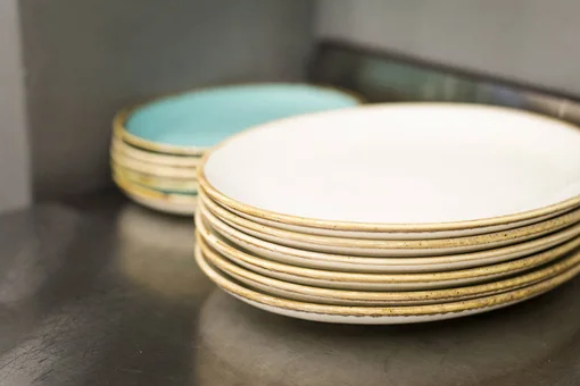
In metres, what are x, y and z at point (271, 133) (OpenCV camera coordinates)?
(-0.02, -0.06, 1.00)

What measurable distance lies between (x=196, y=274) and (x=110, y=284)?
8cm

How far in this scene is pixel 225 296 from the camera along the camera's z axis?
89 centimetres

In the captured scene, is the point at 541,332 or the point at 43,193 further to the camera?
the point at 43,193

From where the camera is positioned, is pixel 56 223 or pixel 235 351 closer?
pixel 235 351

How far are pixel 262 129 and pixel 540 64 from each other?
13.1 inches

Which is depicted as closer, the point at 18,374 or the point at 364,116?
the point at 18,374

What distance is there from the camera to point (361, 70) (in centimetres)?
127

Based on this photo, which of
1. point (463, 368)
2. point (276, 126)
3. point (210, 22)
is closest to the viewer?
point (463, 368)

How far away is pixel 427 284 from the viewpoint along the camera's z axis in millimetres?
751

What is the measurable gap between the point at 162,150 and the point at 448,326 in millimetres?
385

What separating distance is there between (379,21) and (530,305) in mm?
531

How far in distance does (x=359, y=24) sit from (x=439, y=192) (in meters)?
0.42

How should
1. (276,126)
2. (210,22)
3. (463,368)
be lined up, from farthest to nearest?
(210,22), (276,126), (463,368)

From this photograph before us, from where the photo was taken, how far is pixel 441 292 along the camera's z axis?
756 millimetres

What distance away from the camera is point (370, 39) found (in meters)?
1.27

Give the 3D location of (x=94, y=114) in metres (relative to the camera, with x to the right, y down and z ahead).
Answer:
(-0.24, -0.10, 1.16)

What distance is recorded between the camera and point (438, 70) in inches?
46.2

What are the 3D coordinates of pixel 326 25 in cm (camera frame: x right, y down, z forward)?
(5, -24, 134)

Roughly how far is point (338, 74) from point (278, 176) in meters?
0.40

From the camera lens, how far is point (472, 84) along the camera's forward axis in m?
1.13

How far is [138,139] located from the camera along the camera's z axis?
3.42 ft

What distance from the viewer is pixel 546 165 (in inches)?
37.9
